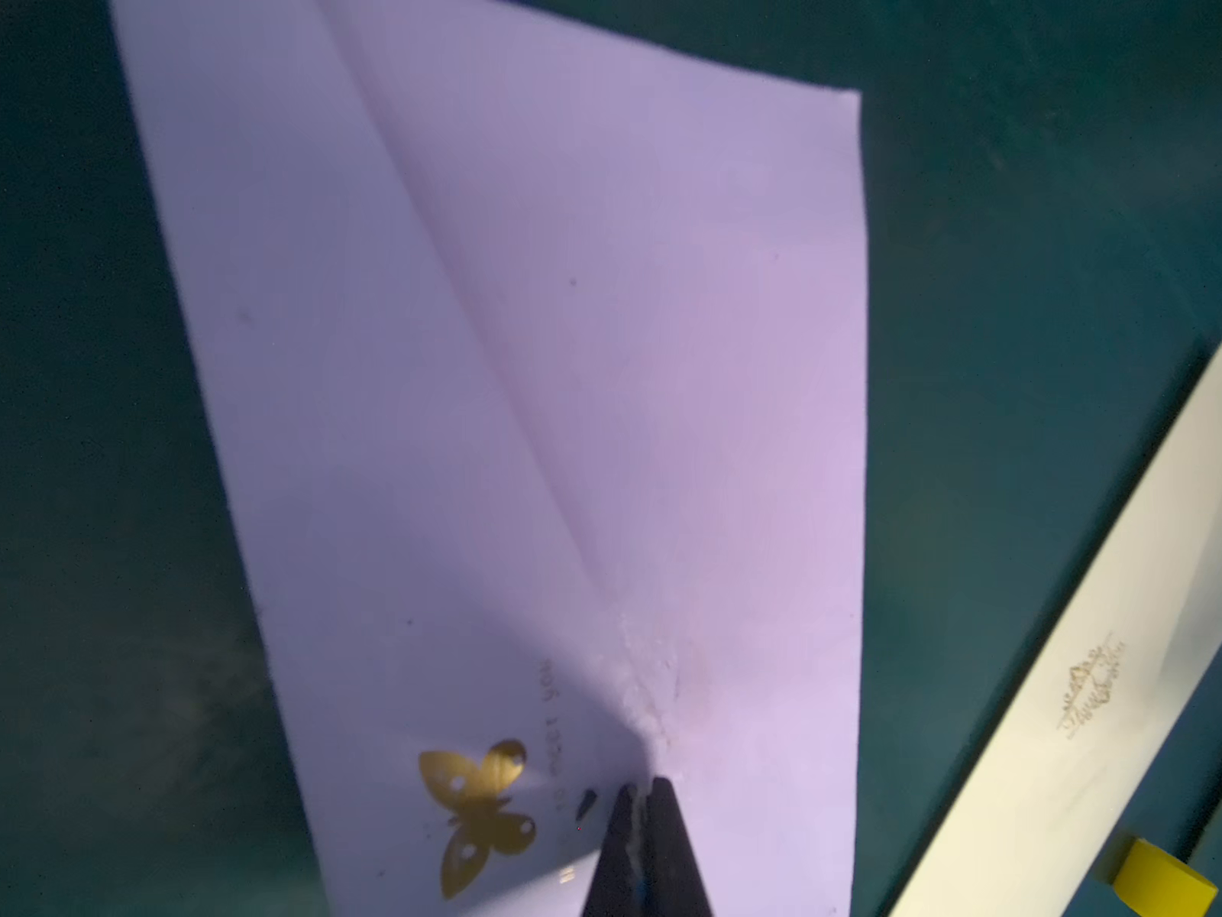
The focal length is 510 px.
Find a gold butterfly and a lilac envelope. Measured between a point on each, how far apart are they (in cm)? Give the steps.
Gold butterfly: pixel (463, 785), depth ≈ 9.8 cm
Lilac envelope: pixel (519, 243), depth ≈ 8.0 cm
Offset across the image ≈ 9.0 cm
Depth offset = 9.8 - 8.0 = 1.8 cm
Total distance = √(offset across the image² + depth offset²) = √(9.0² + 1.8²) = 9.2 cm
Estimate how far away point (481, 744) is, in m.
0.10
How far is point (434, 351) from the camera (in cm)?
7.9
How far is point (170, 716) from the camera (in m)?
0.08
